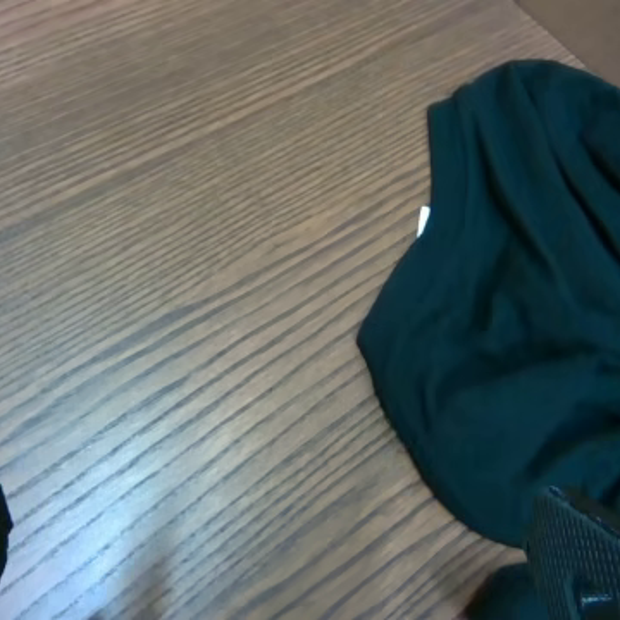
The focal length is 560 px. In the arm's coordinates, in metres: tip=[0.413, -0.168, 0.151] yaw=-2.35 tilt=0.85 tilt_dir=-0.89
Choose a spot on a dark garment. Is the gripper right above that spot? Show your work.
Dark garment: pixel (591, 333)
Where the gripper would land: (221, 534)
Offset right in the image ≈ 0.178 m
Offset up in the image ≈ 0.093 m
Image right, in the arm's axes = (cos(yaw), sin(yaw)) = (cos(-2.35), sin(-2.35)) = (-0.703, -0.711)
Image up, in the arm's axes = (-sin(yaw), cos(yaw)) = (0.711, -0.703)
Move = offset right × image right + offset up × image up = 0.178 × (-0.703, -0.711) + 0.093 × (0.711, -0.703) = (-0.059, -0.192) m
Target = tip + move = (0.413, -0.168) + (-0.059, -0.192) = (0.354, -0.360) m
Distance to move = √((-0.059)² + (-0.192)²) = 0.201 m
Lined up (within 0.02 m)? 0.201 ≥ 0.02, so no
